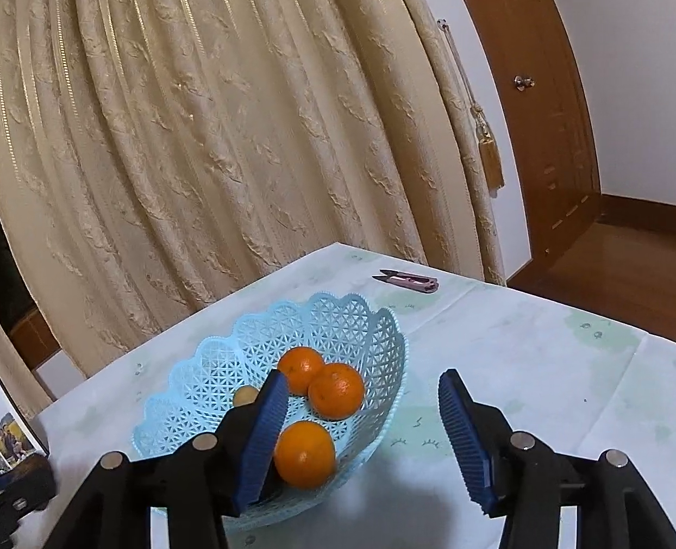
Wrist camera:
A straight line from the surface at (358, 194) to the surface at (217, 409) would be 64.9 cm long.
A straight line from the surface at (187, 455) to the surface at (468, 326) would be 24.4 cm long.
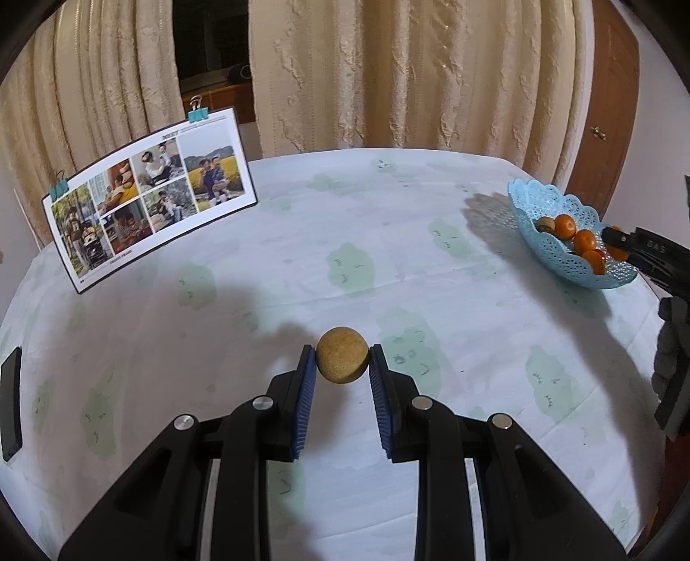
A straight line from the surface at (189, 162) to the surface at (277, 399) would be 31.6 cm long.
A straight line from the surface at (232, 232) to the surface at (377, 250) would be 17.2 cm long.
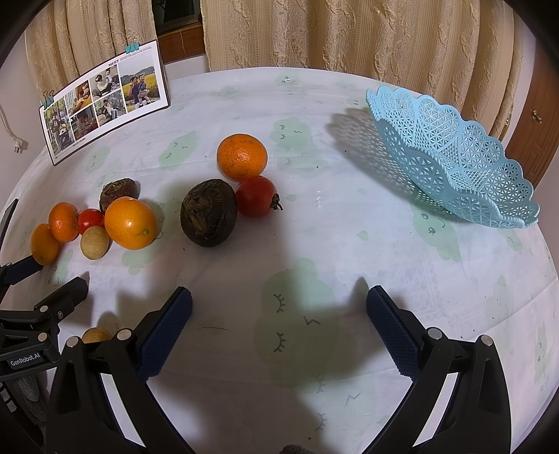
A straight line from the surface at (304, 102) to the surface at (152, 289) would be 29.2 cm long.
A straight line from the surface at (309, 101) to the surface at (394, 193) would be 19.9 cm long.
